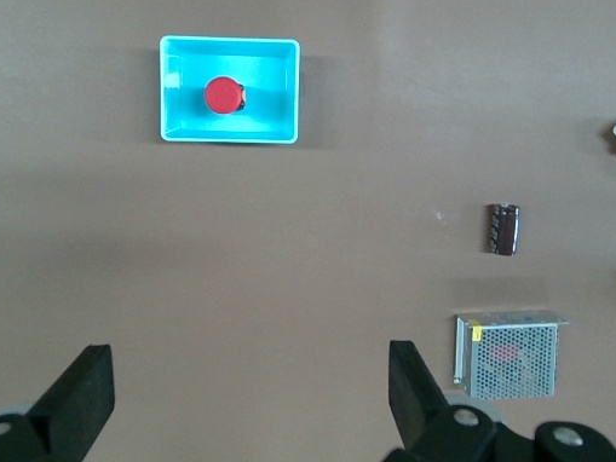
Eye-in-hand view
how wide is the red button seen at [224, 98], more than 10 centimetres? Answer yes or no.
No.
